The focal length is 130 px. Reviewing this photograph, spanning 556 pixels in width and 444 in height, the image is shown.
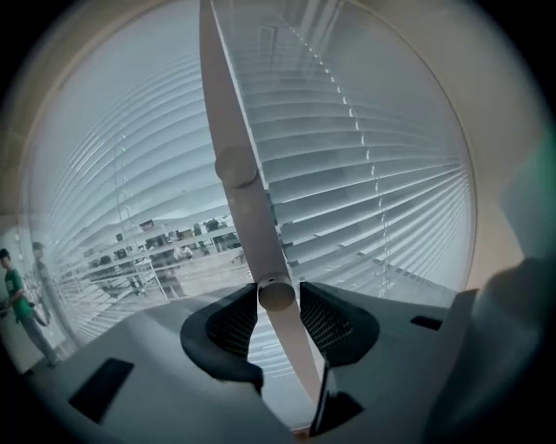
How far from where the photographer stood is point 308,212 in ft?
0.452

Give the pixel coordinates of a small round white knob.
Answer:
(276, 296)

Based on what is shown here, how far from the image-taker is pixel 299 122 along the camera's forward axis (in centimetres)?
13.3

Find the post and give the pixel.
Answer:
[221,96]
